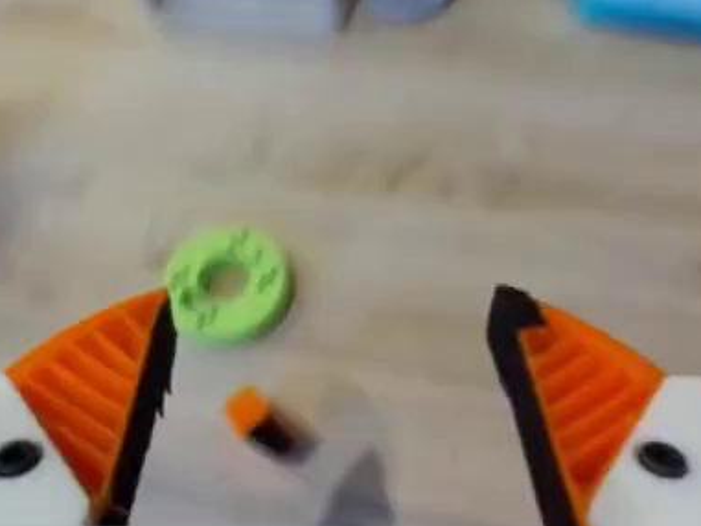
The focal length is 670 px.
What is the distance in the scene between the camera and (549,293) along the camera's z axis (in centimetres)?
44.7

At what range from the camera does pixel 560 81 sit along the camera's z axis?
1.737ft

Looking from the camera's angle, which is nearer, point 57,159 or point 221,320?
point 221,320

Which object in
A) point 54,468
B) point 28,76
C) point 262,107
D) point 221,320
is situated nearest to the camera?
point 54,468

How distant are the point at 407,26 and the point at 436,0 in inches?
1.22

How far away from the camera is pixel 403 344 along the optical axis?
17.37 inches

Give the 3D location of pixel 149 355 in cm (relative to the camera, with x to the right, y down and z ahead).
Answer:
(-5.2, 2.4, 17.2)

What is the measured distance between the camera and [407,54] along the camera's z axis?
1.840 ft

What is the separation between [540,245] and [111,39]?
423 millimetres

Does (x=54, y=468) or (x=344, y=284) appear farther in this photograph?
(x=344, y=284)

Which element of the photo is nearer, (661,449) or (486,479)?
(661,449)

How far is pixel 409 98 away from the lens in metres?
0.538

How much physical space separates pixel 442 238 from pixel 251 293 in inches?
5.46

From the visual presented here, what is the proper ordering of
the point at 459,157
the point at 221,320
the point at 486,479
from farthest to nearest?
the point at 459,157, the point at 221,320, the point at 486,479

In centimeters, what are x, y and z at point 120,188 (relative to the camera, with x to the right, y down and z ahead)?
(-18.2, -5.9, 52.6)

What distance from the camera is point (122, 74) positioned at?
0.587 metres

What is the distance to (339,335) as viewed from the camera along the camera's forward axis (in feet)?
1.472

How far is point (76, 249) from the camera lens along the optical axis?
0.504 metres

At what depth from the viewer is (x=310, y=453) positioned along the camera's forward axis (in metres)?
0.415

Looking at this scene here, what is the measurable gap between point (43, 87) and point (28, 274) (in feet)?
0.629

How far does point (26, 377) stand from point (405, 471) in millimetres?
286

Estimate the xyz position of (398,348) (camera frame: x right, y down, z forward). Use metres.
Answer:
(0.031, 0.056, 0.440)

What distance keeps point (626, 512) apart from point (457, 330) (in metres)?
0.320
